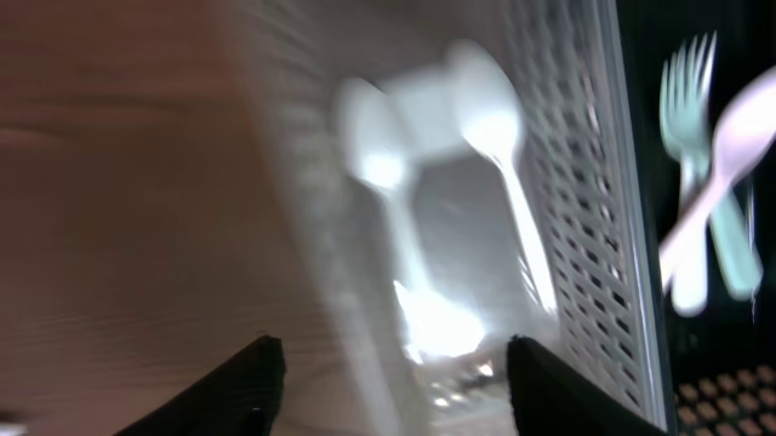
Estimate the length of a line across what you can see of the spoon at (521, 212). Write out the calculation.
Physical size ≈ 17.8 cm
Endpoints: (464, 42), (554, 310)
Size in pixels = √((554 - 464)² + (310 - 42)²) = 283 px
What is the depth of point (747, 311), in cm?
24.9
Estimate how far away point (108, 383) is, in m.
0.277
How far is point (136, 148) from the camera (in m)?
0.234
